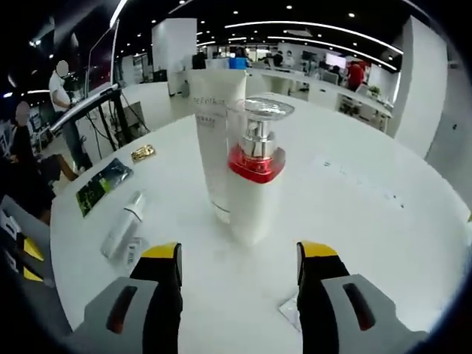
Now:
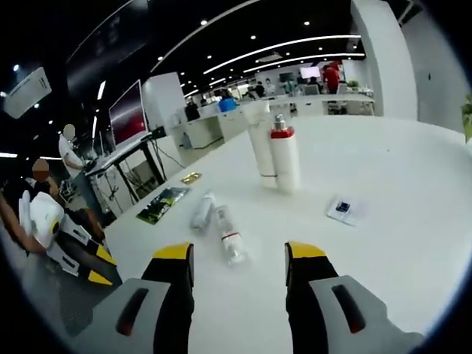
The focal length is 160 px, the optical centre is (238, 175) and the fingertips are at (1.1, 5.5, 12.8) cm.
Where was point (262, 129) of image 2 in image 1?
[219, 134]
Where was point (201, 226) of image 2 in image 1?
[111, 257]
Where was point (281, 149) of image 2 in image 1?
[243, 194]
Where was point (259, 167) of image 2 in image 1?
[211, 189]
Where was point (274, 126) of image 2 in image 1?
[243, 143]
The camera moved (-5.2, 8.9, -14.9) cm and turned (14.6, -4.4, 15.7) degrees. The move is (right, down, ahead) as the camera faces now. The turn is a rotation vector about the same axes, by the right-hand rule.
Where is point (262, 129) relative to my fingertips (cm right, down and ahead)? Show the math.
Match in image 1: (219, 134)
Lens distortion: small
Without the rotation = (219, 134) rotated by (-14.6, 4.4, -15.7) degrees = (227, 180)
Disparity in y = 180 - 129 = 51 px
Pixels from centre = 180 - 175 = 5 px
Depth = (focal length · move down - pixels from centre · move ahead) / disparity = (160 · 8.9 - 5 · (-14.9)) / 51 = (1424 - (-74.5)) / 51 = 1498.5 / 51 = 29.4 cm
Right of the camera ≈ 4.5 cm
Down from the camera ≈ -8.8 cm
From the fingertips = (right, down, depth) - fingertips = (4.5, -8.8, 29.4) - (1.1, 5.5, 12.8) = (3.4, -14.3, 16.6) cm
Is that point where the fingertips would close? no
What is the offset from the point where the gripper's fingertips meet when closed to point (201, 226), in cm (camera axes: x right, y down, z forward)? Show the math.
Match in image 1: (111, 257)
Lens distortion: too large to triangulate
Depth ≈ 25.8 cm
Right of the camera ≈ -6.3 cm
Down from the camera ≈ 8.8 cm
From the fingertips = (right, down, depth) - fingertips = (-6.3, 8.8, 25.8) - (1.1, 5.5, 12.8) = (-7.4, 3.3, 13.0) cm
Is that point where the fingertips would close? no
